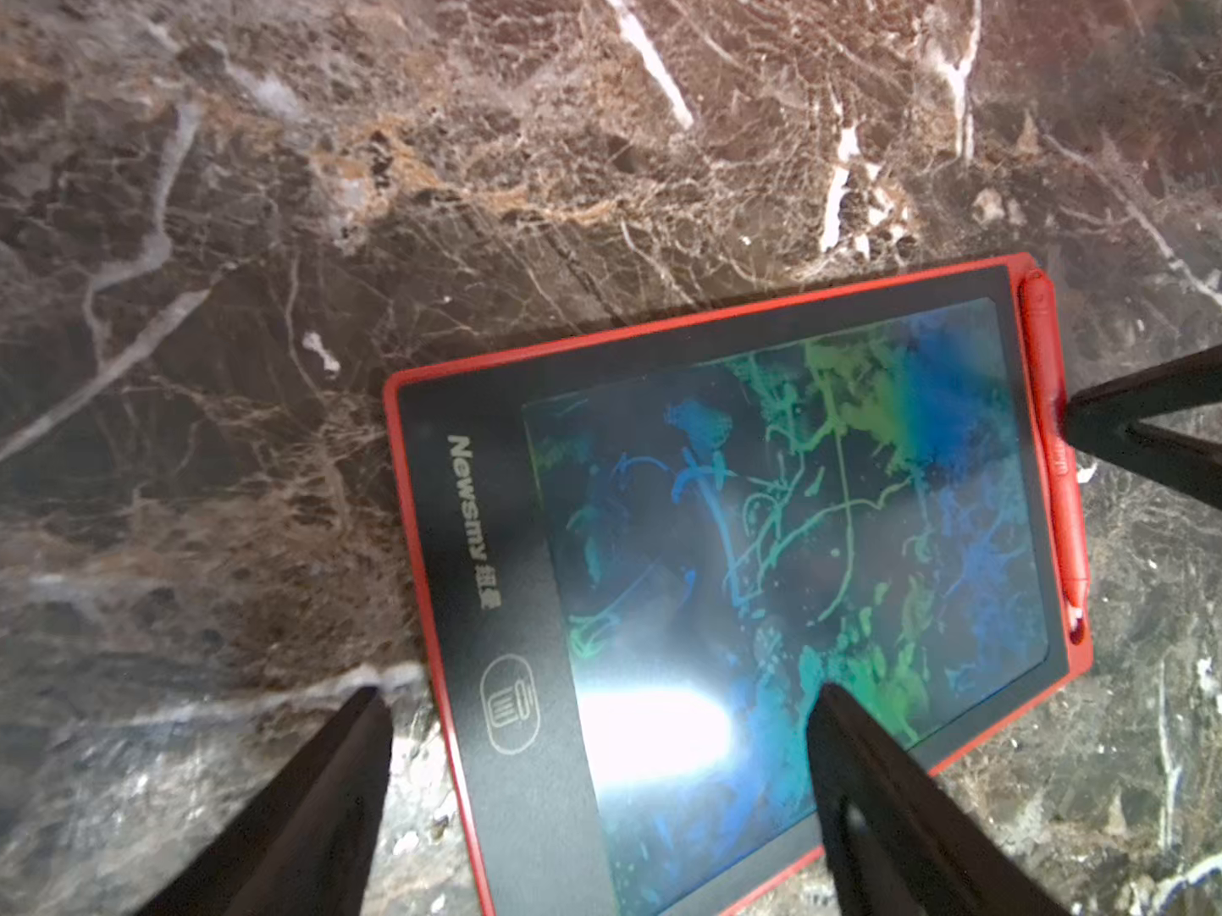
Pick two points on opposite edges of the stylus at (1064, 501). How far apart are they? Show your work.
Real size: about 12.3 cm
Opposite edges: (1033, 271), (1082, 627)
Apparent size = sqrt((1082 - 1033)^2 + (627 - 271)^2) = 359 px
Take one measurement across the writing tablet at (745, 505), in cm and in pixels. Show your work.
Real size: about 14.4 cm
Opposite edges: (710, 311), (811, 859)
Apparent size = sqrt((811 - 710)^2 + (859 - 311)^2) = 557 px
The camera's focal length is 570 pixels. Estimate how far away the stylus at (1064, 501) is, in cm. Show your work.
Depth = focal length * real size / apparent size = 570 * 12.3 / 359 = 19.5 cm
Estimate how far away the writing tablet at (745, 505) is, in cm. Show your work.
Depth = focal length * real size / apparent size = 570 * 14.4 / 557 = 14.7 cm
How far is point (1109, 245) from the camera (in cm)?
22.7
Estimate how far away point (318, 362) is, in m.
0.117
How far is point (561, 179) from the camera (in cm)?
13.8
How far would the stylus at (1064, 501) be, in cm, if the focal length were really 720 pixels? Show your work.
Depth = focal length * real size / apparent size = 720 * 12.3 / 359 = 24.7 cm
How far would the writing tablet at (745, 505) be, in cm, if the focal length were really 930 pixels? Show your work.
Depth = focal length * real size / apparent size = 930 * 14.4 / 557 = 24.0 cm
